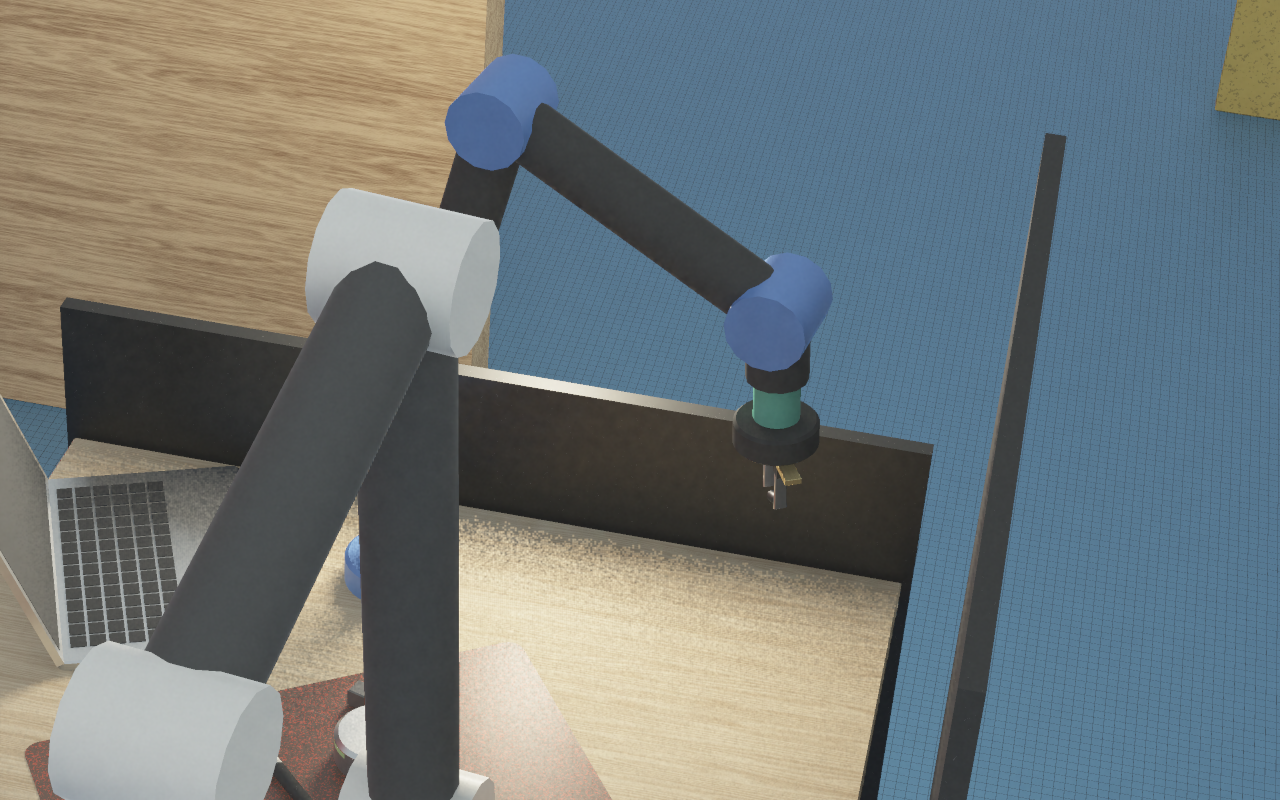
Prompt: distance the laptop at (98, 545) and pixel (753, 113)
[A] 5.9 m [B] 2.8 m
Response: B

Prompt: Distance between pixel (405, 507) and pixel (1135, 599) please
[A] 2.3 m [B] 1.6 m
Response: A

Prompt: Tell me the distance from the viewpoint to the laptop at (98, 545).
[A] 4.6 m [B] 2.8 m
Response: B

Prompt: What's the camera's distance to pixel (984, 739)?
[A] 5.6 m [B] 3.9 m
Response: B

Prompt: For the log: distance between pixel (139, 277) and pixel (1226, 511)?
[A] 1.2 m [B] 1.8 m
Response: B

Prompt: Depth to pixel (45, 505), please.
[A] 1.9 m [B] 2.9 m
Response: B

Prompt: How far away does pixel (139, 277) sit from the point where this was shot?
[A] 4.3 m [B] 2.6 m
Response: A

